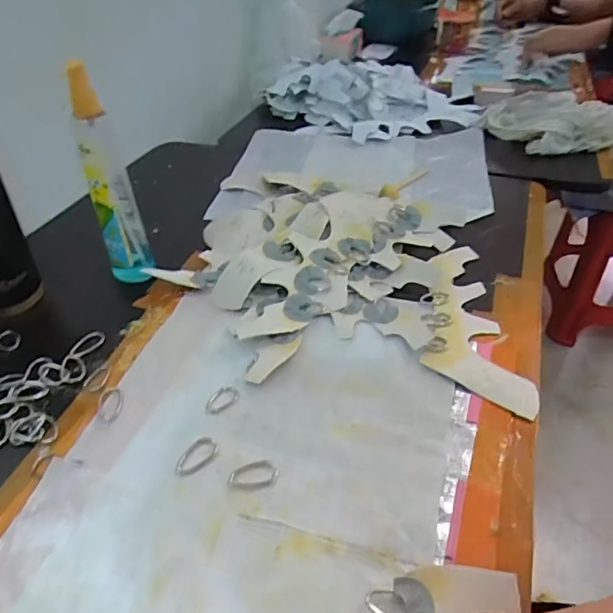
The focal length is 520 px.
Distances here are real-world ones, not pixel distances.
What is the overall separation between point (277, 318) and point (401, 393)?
0.430 ft

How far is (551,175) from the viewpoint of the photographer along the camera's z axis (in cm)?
75.6

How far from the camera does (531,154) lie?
796 mm

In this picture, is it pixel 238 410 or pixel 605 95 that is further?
pixel 605 95

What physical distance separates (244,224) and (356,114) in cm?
42.3

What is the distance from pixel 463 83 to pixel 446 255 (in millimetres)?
811

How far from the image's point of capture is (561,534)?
1.10 meters

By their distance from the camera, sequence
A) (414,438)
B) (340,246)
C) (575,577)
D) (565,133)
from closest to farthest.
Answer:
(414,438) < (340,246) < (565,133) < (575,577)

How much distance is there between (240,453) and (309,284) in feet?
0.61

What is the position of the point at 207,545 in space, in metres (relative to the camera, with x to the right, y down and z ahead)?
(-0.062, 0.149, 0.327)

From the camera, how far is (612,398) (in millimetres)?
1393

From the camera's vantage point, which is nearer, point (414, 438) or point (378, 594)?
point (378, 594)

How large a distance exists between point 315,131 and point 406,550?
735 mm

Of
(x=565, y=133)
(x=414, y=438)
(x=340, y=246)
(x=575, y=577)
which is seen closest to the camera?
(x=414, y=438)

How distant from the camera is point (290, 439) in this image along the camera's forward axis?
0.39m

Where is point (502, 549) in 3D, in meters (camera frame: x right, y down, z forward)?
(0.121, 0.150, 0.324)

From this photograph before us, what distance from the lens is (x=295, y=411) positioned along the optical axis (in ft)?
1.35

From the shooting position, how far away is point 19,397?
0.44 m

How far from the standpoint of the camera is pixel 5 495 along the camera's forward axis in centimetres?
37.2

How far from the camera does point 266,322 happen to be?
47.8cm

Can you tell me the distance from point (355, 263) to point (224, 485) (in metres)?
0.27

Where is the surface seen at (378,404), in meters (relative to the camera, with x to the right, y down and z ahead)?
(0.057, 0.078, 0.418)
